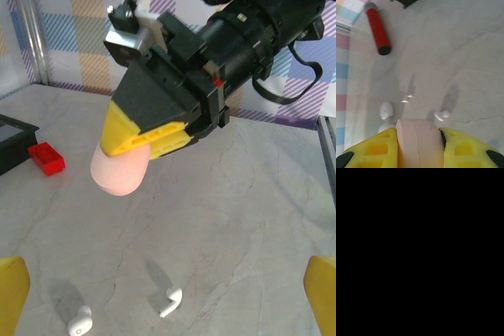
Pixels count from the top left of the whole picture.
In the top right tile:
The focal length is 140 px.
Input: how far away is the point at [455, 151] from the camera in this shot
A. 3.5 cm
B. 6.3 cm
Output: B. 6.3 cm
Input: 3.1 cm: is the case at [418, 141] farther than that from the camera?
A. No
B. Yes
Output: B. Yes
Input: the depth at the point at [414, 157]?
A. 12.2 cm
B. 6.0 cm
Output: B. 6.0 cm
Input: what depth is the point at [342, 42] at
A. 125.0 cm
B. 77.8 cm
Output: B. 77.8 cm
